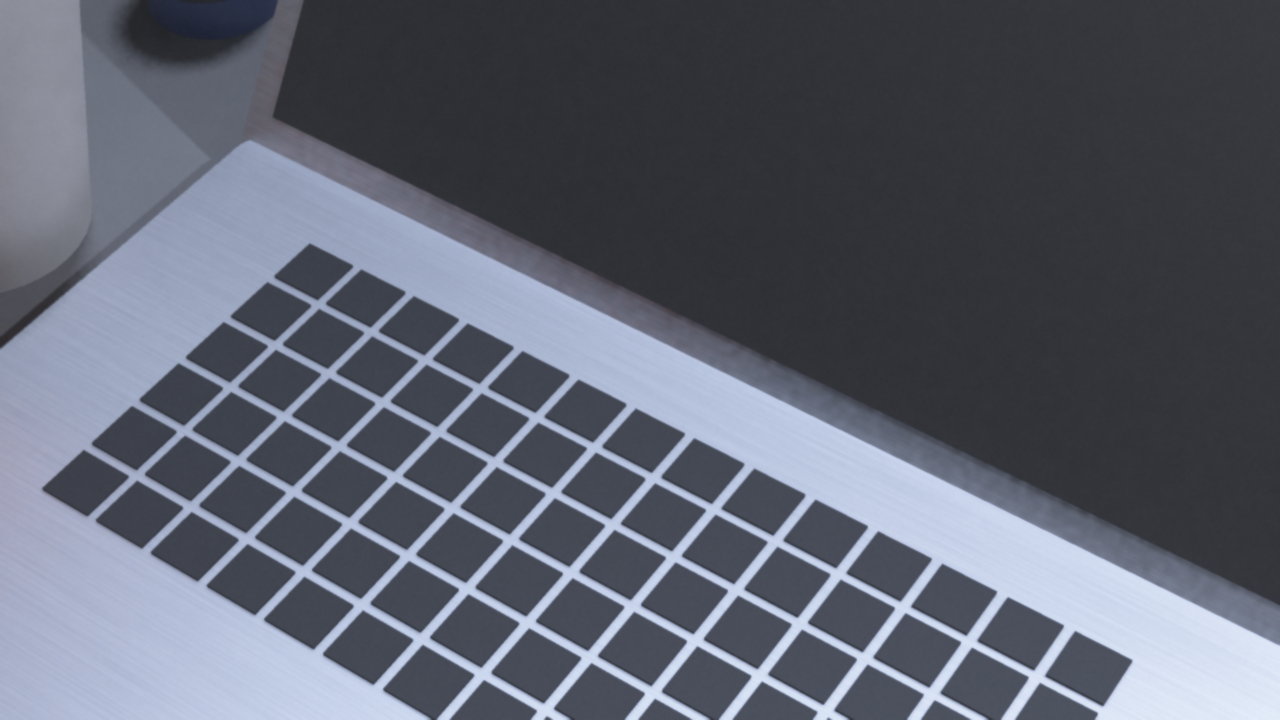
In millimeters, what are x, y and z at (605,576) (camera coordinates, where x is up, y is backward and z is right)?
(-55, -611, -9)

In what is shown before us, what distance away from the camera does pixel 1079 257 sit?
607 mm

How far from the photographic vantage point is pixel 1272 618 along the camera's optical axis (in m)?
0.598

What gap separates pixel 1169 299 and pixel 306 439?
22.9cm

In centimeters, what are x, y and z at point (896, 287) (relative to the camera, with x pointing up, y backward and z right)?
(1.9, -63.2, 6.8)

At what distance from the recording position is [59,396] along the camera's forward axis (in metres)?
0.654

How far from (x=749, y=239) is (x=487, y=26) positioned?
3.93 inches

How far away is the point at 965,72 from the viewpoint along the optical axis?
24.15 inches

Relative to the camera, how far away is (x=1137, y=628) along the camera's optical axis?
23.69 inches

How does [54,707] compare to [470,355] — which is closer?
[54,707]

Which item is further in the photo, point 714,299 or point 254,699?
point 714,299

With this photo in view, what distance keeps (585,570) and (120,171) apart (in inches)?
8.62

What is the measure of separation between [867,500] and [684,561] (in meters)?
0.053

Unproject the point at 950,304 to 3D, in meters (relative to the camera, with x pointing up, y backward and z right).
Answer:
(0.015, -0.625, 0.081)

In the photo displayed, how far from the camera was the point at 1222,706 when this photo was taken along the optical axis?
1.922ft

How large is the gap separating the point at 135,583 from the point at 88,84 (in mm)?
213

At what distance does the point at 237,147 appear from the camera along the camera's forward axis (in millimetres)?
722

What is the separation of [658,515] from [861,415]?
63 mm

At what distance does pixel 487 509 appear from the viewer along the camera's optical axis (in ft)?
2.054

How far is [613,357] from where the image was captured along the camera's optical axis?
66.4 cm
